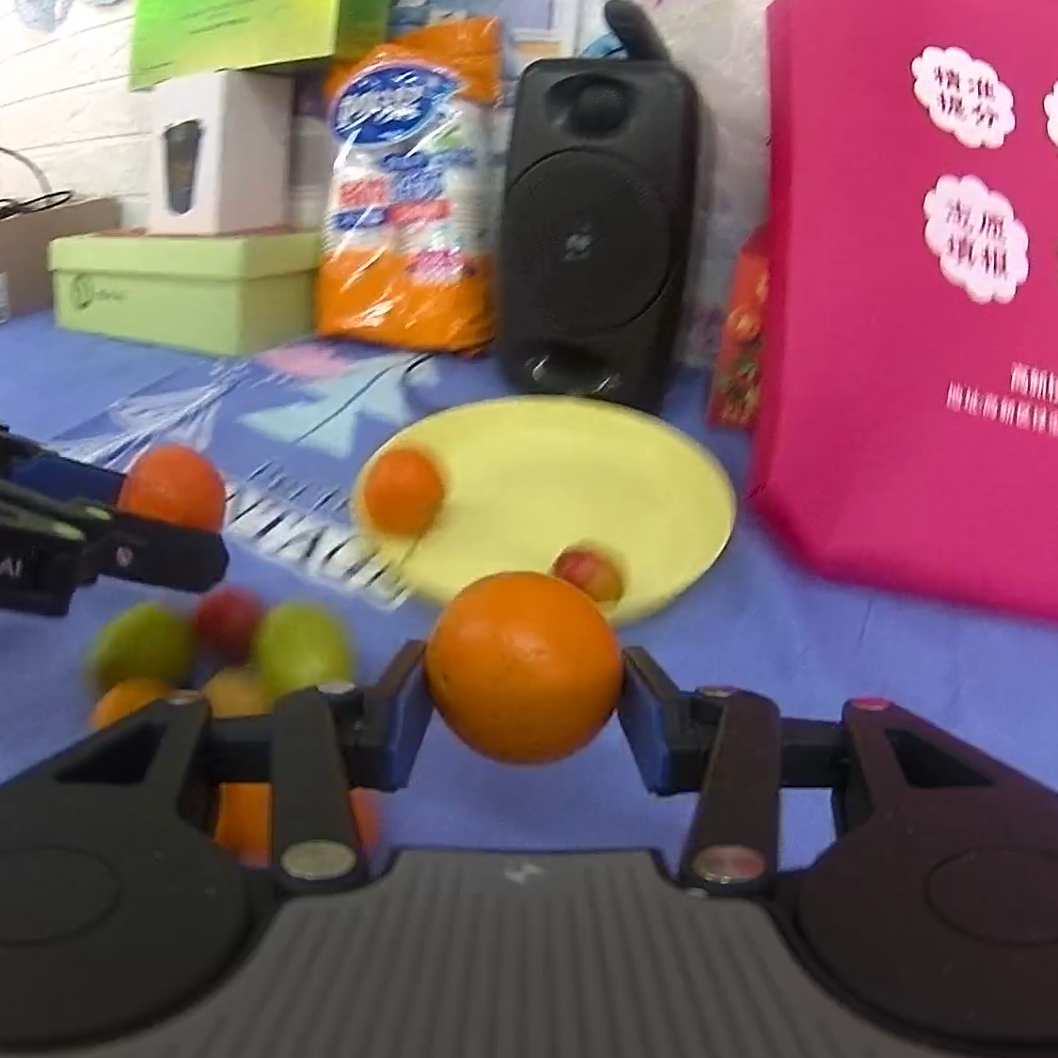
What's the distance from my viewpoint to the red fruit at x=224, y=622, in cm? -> Roughly 24.4 cm.
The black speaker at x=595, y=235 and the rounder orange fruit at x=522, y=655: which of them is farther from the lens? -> The black speaker.
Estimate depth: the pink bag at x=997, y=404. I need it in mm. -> Roughly 284 mm.
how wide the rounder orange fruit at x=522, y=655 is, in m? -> Roughly 0.035 m.
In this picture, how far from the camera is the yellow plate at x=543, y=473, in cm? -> Roughly 37.8 cm.
